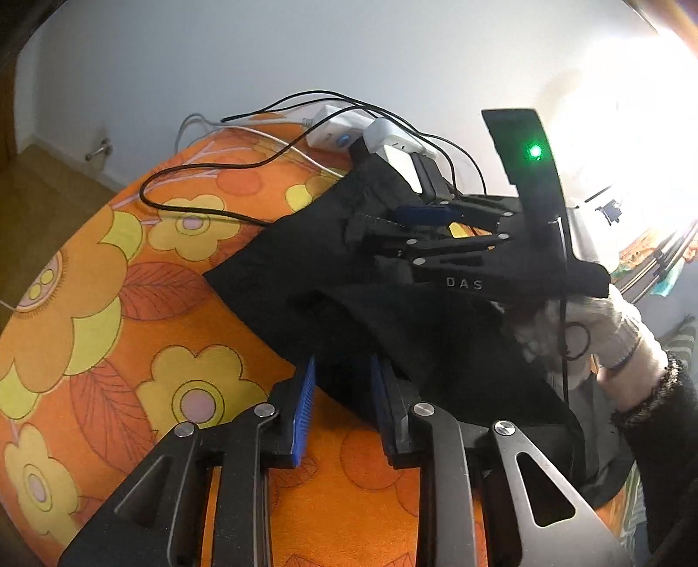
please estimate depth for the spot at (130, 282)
116 millimeters.
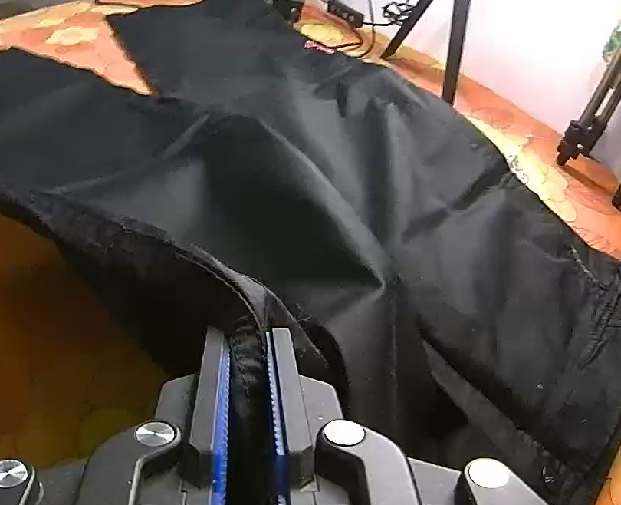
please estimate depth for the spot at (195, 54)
444 millimeters.
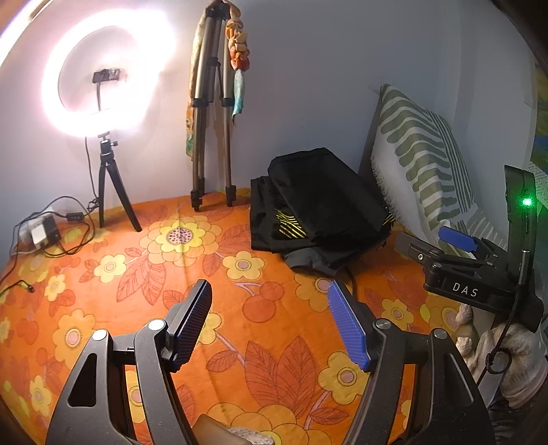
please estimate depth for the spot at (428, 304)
289 millimeters.
